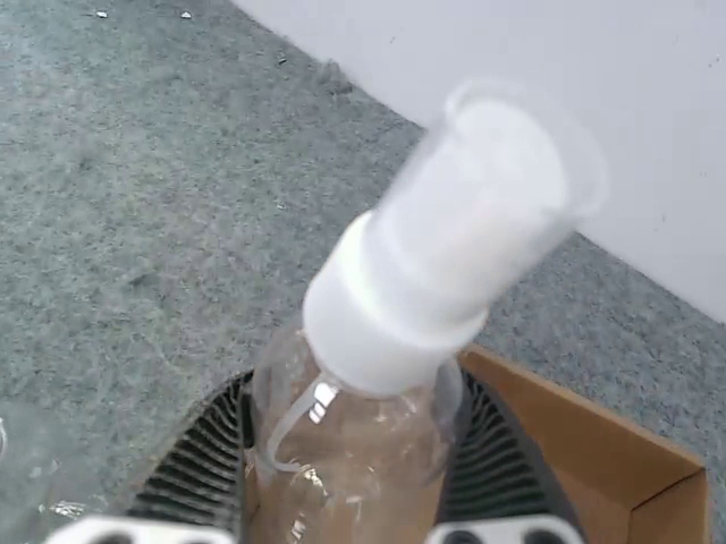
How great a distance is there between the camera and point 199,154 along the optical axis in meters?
0.408

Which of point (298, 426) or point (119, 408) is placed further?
point (119, 408)

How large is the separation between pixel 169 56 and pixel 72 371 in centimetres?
32.1

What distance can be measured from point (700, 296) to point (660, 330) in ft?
0.190

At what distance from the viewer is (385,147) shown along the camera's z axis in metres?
0.458

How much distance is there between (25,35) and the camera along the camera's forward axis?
454 millimetres

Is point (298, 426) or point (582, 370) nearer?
point (298, 426)

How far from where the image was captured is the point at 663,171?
0.393 m

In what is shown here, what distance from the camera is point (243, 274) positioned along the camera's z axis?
348mm

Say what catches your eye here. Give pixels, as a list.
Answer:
- clear bottle (342,452)

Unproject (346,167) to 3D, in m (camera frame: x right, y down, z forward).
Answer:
(-0.023, -0.090, 0.434)

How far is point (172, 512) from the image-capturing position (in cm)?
8.3

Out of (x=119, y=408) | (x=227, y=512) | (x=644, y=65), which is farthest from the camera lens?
(x=644, y=65)

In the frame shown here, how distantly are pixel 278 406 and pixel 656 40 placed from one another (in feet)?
1.220

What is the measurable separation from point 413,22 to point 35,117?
0.316 meters

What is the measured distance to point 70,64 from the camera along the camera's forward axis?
444 mm

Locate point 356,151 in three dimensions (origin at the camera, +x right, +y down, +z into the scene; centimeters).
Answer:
(-1.5, -10.7, 44.8)

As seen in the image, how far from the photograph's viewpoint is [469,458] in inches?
3.95
